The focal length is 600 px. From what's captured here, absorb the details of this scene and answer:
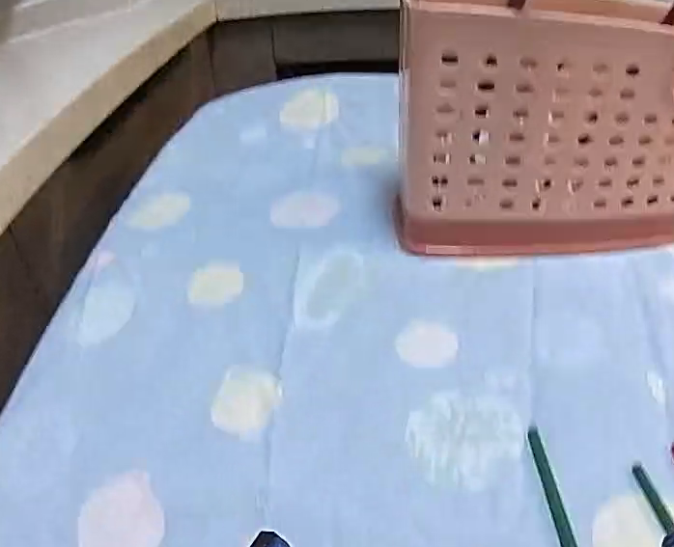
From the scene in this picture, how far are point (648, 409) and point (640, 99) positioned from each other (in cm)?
16.2

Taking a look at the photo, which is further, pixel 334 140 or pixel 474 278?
pixel 334 140

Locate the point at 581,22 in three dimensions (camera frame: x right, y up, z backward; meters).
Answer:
(0.107, 0.123, -0.246)

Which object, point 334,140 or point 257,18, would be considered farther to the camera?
point 257,18

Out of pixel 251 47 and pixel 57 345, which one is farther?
pixel 251 47

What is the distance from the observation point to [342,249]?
34.8 centimetres

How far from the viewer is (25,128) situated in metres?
0.437

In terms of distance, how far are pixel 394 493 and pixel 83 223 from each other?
1.382 ft

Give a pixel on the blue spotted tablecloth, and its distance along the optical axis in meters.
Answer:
(377, 326), 0.295 meters

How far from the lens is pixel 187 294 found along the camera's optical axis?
1.081ft

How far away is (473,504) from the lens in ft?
0.700

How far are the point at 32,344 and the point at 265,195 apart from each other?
0.756 feet

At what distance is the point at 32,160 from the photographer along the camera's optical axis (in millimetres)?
420

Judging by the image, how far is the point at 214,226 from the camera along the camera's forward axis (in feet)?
1.247

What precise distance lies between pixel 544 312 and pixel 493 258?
5.1 cm

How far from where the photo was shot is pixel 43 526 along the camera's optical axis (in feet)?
0.732

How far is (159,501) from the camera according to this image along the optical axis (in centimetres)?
22.9

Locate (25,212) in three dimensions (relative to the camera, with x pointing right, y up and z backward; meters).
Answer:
(-0.253, 0.057, -0.431)
